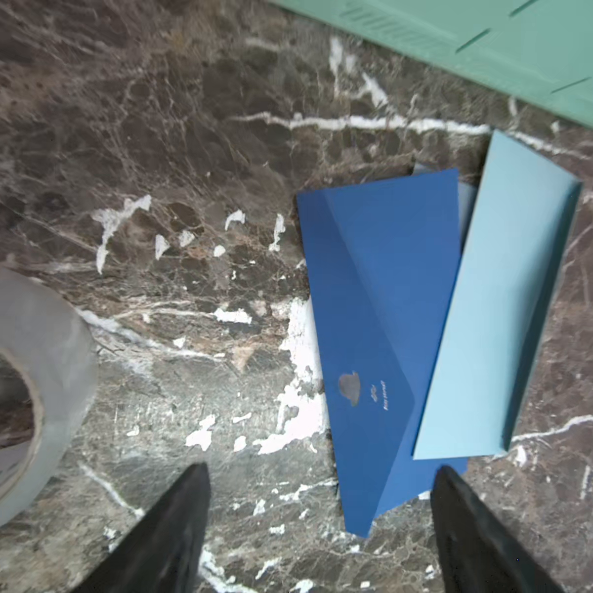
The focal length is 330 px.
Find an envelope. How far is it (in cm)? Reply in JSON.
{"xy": [382, 229], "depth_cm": 20.3}
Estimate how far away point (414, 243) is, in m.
0.212
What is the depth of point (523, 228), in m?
0.250
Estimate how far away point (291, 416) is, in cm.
21.3
